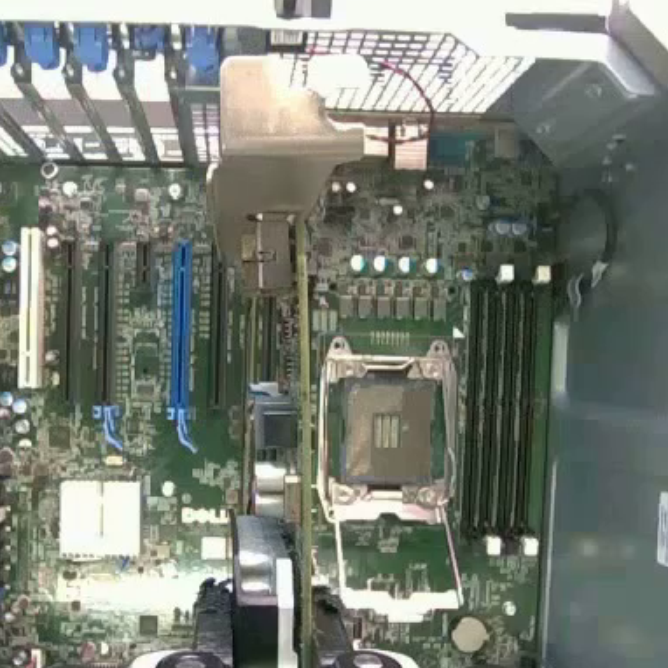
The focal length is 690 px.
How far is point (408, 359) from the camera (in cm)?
38.0
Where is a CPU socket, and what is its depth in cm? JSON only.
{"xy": [387, 404], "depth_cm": 38.1}
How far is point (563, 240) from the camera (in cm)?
37.5
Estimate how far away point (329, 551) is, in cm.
38.7
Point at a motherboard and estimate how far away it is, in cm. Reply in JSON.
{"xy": [142, 422], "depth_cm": 38.3}
